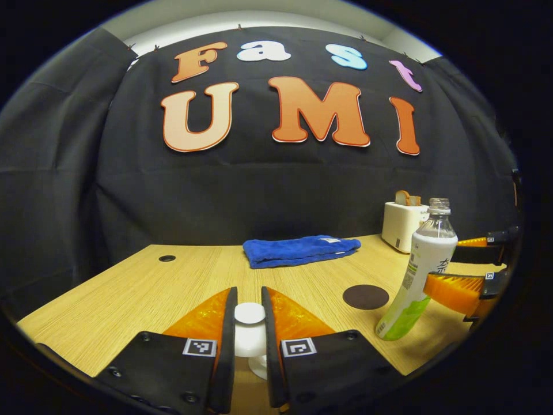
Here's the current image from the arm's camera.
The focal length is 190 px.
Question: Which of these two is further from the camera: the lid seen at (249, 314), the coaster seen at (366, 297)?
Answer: The coaster, I'd say.

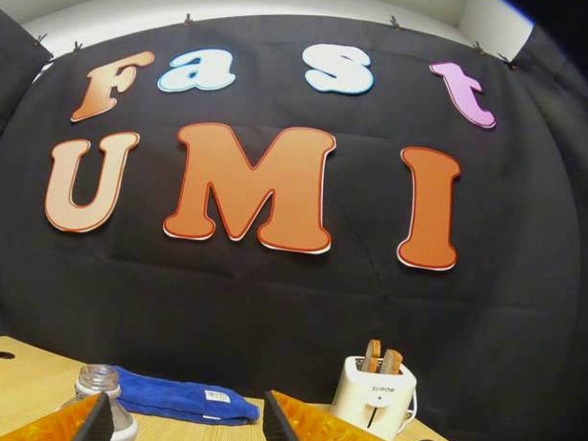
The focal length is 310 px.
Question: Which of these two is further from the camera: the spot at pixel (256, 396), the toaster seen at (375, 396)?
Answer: The spot at pixel (256, 396), I'd say.

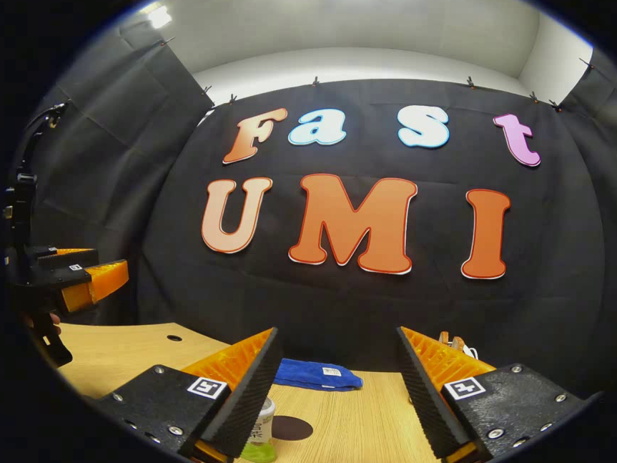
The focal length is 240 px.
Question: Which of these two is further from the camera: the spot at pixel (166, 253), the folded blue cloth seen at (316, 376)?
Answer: The spot at pixel (166, 253), I'd say.

